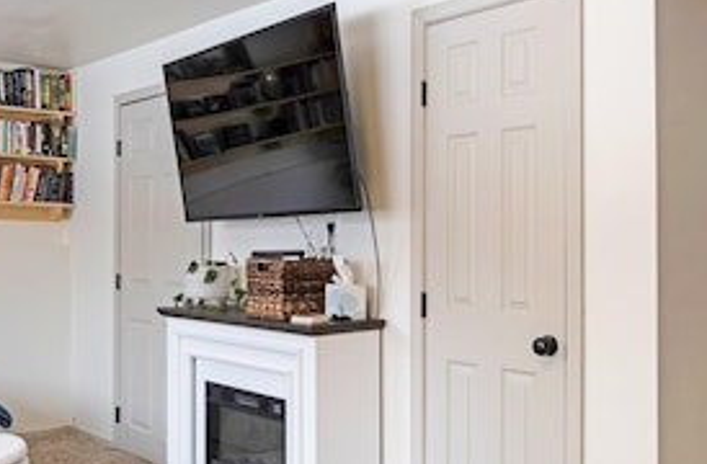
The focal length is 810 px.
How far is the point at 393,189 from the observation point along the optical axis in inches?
126

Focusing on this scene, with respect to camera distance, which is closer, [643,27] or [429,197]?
[643,27]

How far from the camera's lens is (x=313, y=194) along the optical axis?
10.5 ft

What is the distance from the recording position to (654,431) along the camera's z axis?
2.33 metres

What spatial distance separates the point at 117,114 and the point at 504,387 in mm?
3215

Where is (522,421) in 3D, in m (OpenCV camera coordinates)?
(0.57, 0.64, 2.67)

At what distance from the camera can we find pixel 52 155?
5.26 m

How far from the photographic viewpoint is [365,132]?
3.34m

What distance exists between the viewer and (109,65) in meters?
5.09

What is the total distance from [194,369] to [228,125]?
1093 millimetres

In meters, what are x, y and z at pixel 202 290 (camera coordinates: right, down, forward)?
(-0.70, 0.28, 3.90)

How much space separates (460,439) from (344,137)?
1180mm

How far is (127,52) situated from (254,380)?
97.3 inches

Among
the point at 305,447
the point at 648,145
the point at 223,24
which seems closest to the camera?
the point at 648,145

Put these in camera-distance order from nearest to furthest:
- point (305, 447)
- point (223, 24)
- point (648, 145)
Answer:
point (648, 145) → point (305, 447) → point (223, 24)

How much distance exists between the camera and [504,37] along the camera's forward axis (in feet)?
9.13

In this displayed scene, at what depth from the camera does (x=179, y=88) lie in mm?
3835

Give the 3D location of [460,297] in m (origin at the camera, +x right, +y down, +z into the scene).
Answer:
(0.39, 0.24, 2.90)

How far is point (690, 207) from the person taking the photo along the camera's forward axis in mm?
2484

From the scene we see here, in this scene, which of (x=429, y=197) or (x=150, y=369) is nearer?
(x=429, y=197)

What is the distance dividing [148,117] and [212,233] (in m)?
0.93

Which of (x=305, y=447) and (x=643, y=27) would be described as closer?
(x=643, y=27)

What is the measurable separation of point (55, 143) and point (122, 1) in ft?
5.52
